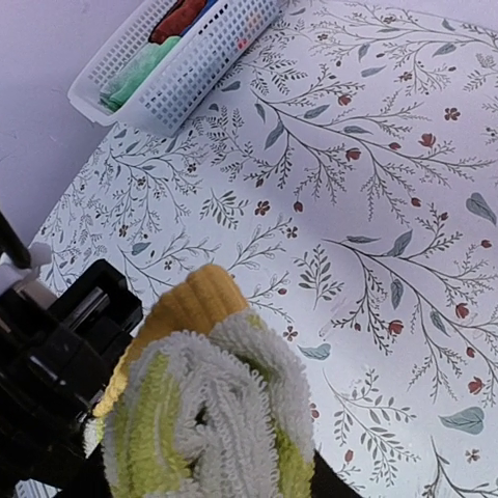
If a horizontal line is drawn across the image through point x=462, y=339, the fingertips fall below it.
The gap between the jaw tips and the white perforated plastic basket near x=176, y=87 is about 16 inches.
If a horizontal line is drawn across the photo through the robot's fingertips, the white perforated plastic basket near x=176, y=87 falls above it.
